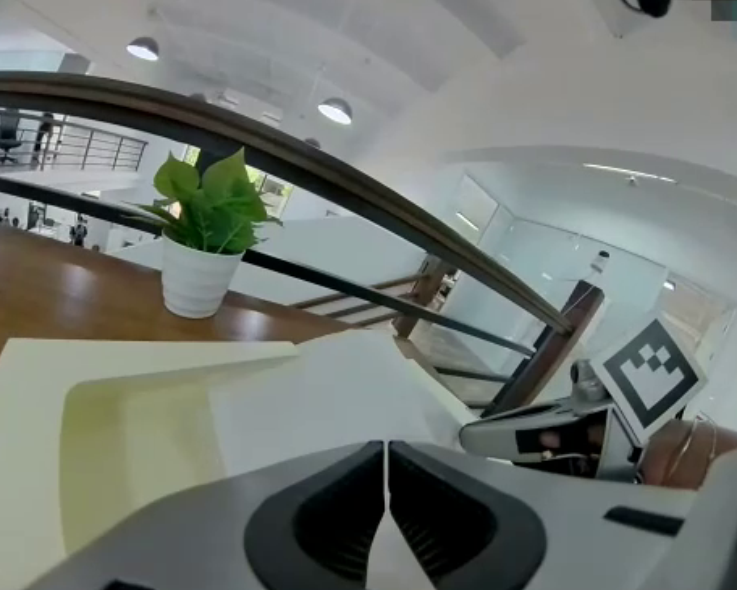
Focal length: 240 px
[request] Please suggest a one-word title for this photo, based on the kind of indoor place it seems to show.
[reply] Office
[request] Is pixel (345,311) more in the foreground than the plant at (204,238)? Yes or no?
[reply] No
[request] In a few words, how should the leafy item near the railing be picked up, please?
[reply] Gently by its pot, kept upright
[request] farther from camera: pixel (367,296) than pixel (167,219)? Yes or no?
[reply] Yes
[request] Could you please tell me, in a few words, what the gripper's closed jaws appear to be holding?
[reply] Nothing, as far as visible
